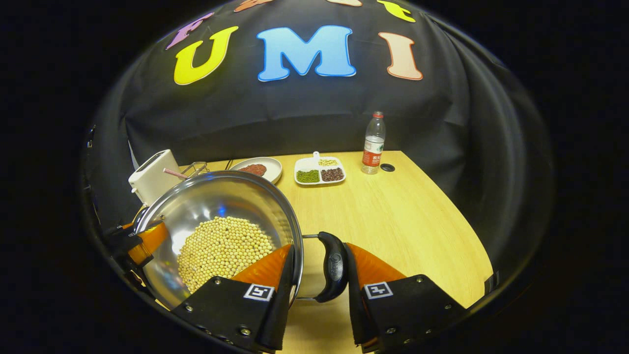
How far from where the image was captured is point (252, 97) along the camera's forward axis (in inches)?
18.84

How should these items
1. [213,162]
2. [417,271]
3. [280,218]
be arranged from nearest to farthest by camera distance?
[280,218] < [417,271] < [213,162]

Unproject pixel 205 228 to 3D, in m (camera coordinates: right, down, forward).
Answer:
(-0.185, 0.091, 0.210)

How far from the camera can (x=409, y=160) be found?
588mm

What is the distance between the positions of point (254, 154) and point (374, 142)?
0.480m

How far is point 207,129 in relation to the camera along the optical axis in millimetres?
533

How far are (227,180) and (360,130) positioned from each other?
541 mm

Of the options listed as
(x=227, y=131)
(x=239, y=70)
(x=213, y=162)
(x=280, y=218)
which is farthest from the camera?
(x=213, y=162)

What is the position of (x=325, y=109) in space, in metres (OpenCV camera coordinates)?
(0.037, -0.299, 0.533)

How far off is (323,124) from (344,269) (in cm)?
56.9

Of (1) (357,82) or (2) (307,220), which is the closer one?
(2) (307,220)

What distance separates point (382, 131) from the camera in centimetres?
42.5

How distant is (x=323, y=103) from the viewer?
1.701 feet

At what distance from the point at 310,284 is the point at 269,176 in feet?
1.296

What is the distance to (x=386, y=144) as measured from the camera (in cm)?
63.5

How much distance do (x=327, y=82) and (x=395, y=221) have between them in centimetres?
54.2

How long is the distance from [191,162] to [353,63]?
0.876 m

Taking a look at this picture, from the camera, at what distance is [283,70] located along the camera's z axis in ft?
1.389

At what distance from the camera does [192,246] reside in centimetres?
17.9

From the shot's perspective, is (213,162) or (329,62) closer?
(329,62)

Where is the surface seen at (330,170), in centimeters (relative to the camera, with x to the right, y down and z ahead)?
(4.9, -3.9, 52.1)

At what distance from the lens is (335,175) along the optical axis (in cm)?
49.1

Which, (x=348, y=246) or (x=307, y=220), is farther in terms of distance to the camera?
(x=307, y=220)
